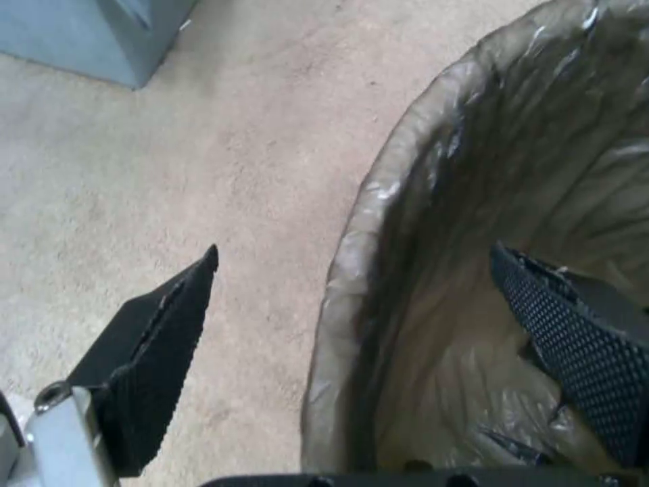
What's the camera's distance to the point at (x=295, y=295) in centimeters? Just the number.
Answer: 36.7
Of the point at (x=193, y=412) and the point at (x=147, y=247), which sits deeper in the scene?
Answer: point at (x=147, y=247)
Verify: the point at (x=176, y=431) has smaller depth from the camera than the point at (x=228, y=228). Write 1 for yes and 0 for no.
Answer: 1
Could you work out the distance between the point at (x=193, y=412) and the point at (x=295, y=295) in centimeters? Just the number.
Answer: 13.5
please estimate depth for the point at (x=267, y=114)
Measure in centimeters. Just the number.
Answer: 46.4
